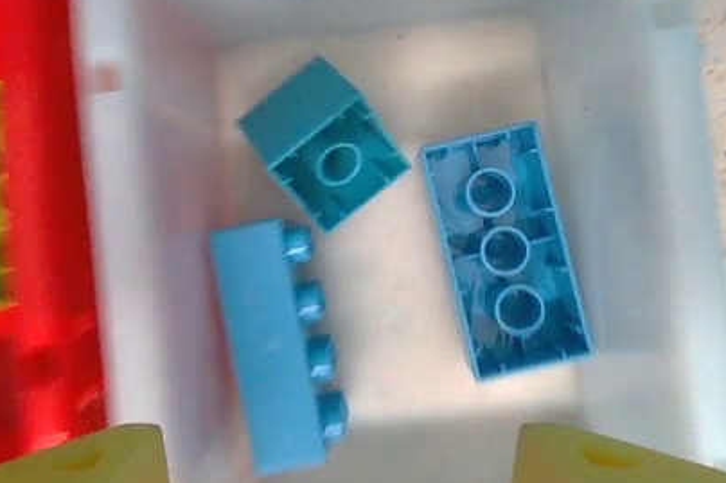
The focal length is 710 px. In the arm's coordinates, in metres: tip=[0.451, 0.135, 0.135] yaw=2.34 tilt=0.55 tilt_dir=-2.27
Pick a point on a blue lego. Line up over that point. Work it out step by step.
Blue lego: at (286, 368)
Spot straight below the gripper: (360, 347)
Gap right in the image ≈ -0.018 m
Gap up in the image ≈ -0.001 m
Image right, in the arm's axes = (cos(yaw), sin(yaw)) = (cos(2.34), sin(2.34)) = (-0.696, 0.718)
Image up, in the arm's axes = (-sin(yaw), cos(yaw)) = (-0.718, -0.696)
Move = gap right × image right + gap up × image up = -0.018 × (-0.696, 0.718) + (-0.001) × (-0.718, -0.696) = (0.013, -0.012) m
Target = tip + move = (0.451, 0.135) + (0.013, -0.012) = (0.464, 0.123) m
Distance to move = √(0.013² + (-0.012)²) = 0.018 m
Lined up to begin with (within 0.02 m)? 0.018 < 0.02, so yes
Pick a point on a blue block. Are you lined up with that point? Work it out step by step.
Blue block: at (491, 191)
Spot straight below the gripper: (360, 347)
Gap right in the image ≈ 0.036 m
Gap up in the image ≈ 0.044 m
Image right, in the arm's axes = (cos(yaw), sin(yaw)) = (cos(2.34), sin(2.34)) = (-0.696, 0.718)
Image up, in the arm's axes = (-sin(yaw), cos(yaw)) = (-0.718, -0.696)
Move = gap right × image right + gap up × image up = 0.036 × (-0.696, 0.718) + 0.044 × (-0.718, -0.696) = (-0.057, -0.005) m
Target = tip + move = (0.451, 0.135) + (-0.057, -0.005) = (0.394, 0.130) m
Distance to move = √((-0.057)² + (-0.005)²) = 0.057 m
Lined up (within 0.02 m)? 0.057 ≥ 0.02, so no
